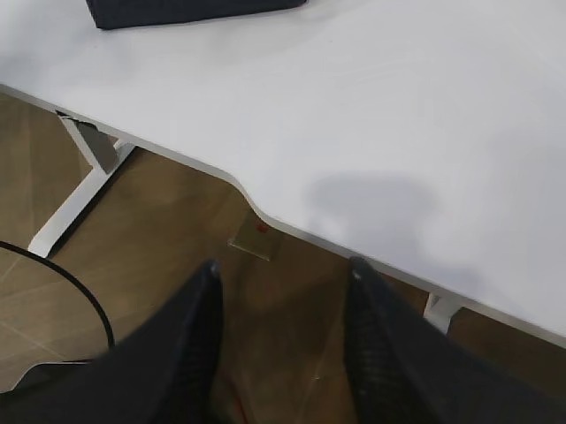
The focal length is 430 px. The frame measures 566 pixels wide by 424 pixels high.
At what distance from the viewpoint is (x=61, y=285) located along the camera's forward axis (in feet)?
3.852

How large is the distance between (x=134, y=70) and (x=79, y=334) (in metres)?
0.896

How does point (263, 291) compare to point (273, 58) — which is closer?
point (273, 58)

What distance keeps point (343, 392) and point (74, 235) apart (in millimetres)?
822

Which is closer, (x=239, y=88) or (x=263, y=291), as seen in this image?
(x=239, y=88)

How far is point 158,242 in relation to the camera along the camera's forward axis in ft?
3.920

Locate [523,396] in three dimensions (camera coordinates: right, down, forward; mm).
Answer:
(34, 28, 61)

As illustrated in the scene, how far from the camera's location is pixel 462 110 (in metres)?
0.421

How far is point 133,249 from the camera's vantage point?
118.5 cm

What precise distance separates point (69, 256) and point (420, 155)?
1076mm

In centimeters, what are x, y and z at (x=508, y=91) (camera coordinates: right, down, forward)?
(22.2, -10.4, 43.4)

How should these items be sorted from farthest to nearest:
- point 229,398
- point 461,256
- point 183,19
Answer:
point 229,398 > point 183,19 > point 461,256

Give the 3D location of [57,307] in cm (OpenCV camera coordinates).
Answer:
(-59.9, 29.4, 115.0)

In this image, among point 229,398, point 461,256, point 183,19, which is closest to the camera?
point 461,256

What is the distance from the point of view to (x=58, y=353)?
43.05 inches

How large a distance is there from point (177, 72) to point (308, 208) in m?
0.211

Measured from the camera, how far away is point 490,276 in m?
0.329

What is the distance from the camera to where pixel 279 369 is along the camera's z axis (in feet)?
3.344

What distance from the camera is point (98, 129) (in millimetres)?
429

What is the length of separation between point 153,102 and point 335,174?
0.640 ft

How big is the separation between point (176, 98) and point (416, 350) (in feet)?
1.308

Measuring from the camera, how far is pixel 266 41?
1.564 ft

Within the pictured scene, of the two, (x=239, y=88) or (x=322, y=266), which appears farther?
(x=322, y=266)
